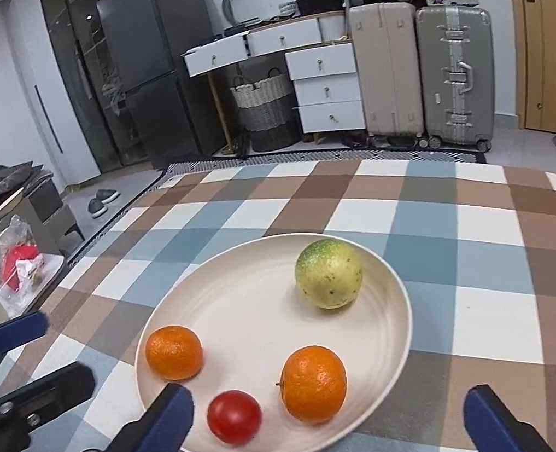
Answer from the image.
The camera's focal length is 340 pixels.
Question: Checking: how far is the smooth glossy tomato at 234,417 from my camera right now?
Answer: around 0.18m

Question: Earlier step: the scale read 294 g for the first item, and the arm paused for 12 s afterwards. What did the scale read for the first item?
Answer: 294 g

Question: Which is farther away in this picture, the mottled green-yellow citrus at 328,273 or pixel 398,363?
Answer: the mottled green-yellow citrus at 328,273

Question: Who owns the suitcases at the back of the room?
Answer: I can't tell from the photo.

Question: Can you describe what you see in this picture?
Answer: A shallow white dish holding two orange fruits, a red one and a green one sits on a checkered cloth, with drawers, a basket and two suitcases in the background.

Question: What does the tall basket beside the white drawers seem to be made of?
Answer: It seems to be made of a woven material, such as wicker or rope.

